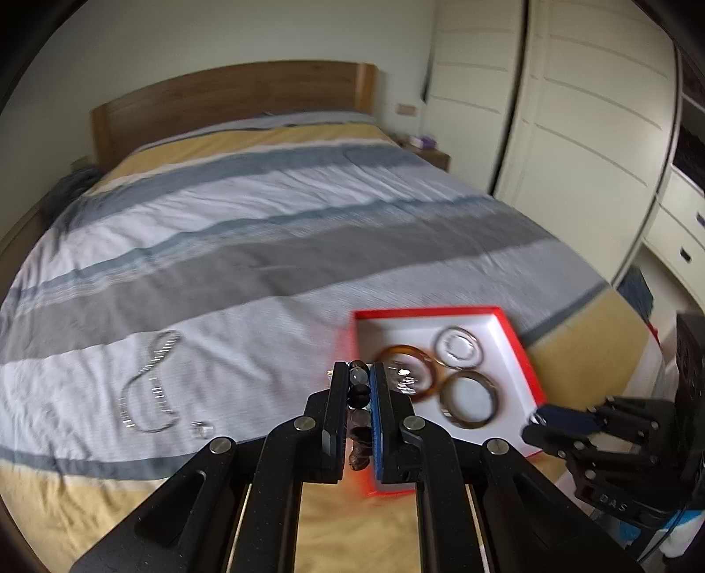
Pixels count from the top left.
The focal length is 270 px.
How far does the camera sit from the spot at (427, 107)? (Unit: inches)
I'd say 65.7 in.
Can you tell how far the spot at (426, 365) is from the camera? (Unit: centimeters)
I'd estimate 30.7 cm.
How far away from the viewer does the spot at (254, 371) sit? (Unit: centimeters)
About 27.8 cm.
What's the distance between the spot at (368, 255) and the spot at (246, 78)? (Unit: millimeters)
Around 1516 mm.
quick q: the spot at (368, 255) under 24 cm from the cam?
No.
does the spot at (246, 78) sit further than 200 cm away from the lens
No.
